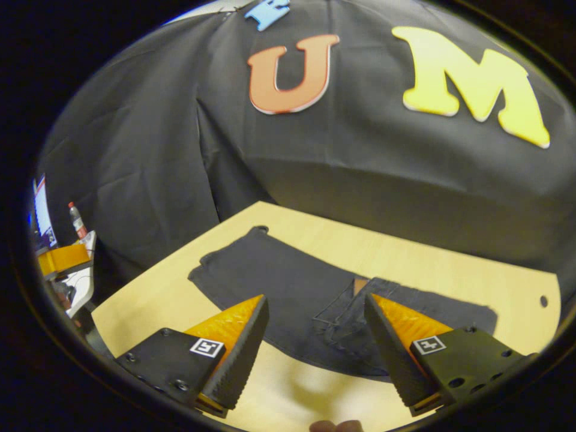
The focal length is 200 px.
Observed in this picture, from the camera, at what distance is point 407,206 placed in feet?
1.198

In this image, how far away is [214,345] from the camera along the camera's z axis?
6.9 centimetres

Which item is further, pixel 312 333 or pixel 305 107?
pixel 305 107

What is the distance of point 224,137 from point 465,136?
0.726m

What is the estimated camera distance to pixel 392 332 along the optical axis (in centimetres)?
7.6

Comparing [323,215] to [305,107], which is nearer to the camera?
[305,107]

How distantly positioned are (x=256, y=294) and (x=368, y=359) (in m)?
0.236

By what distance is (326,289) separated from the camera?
1.055 ft

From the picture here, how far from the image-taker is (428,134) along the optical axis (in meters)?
0.265

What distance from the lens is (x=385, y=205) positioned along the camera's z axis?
1.310ft

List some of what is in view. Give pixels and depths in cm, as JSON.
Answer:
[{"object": "wooden table", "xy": [457, 270], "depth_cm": 29.6}]

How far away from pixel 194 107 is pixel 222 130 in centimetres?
23.0

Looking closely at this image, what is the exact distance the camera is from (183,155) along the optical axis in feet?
2.208

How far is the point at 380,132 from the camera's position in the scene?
1.068 ft

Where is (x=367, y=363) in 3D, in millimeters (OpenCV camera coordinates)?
(96, 225, 165)

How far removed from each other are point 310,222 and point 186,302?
1.332ft

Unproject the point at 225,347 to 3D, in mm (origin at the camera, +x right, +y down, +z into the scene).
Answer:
(-35, 74, 72)
